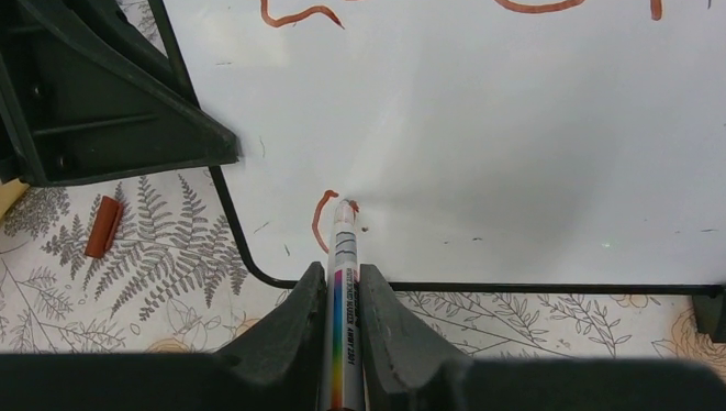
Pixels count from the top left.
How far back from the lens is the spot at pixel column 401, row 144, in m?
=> approx. 0.200 m
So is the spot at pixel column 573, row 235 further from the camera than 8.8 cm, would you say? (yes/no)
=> yes
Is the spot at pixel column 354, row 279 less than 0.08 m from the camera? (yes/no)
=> no
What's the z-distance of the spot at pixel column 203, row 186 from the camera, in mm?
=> approx. 315 mm
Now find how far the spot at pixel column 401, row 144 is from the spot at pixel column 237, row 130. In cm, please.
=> approx. 7.2 cm
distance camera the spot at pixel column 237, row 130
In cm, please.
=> approx. 20.9 cm
